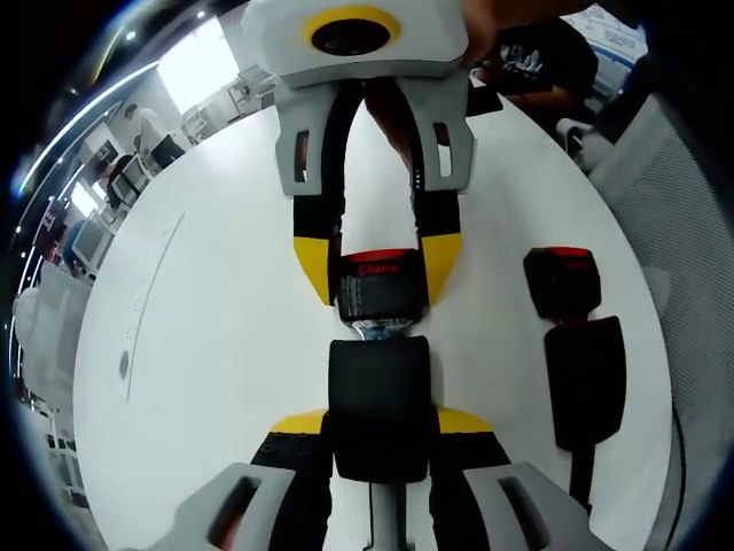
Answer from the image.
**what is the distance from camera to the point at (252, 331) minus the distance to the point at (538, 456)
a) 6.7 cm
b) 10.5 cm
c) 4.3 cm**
a)

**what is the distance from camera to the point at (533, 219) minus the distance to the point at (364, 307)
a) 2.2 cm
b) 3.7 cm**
b)

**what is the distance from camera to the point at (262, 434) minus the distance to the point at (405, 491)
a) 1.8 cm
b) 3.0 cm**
b)

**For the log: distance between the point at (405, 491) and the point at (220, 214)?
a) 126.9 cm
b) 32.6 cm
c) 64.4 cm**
b)

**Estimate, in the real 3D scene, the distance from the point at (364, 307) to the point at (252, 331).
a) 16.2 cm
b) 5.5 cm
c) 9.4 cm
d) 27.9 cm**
c)

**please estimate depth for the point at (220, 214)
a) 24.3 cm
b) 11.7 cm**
a)

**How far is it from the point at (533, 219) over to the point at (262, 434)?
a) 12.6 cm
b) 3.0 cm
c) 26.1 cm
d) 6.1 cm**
c)

